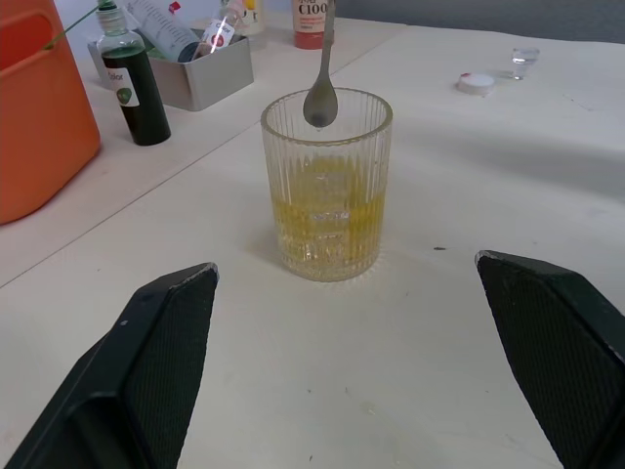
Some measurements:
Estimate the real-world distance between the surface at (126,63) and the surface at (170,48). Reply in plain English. The distance is about 15.6 centimetres.
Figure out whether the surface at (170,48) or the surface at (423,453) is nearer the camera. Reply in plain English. That would be the surface at (423,453).
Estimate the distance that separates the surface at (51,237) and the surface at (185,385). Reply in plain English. They're about 27.3 centimetres apart.
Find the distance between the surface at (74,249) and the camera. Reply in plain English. Looks like 27.6 centimetres.
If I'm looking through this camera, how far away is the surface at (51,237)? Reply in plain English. It's roughly 28.8 centimetres from the lens.
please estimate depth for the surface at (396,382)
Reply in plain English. It's 18.5 centimetres away.
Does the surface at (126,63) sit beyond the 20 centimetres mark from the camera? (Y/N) Y
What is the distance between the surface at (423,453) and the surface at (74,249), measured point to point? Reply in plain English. It comes to 26.0 centimetres.
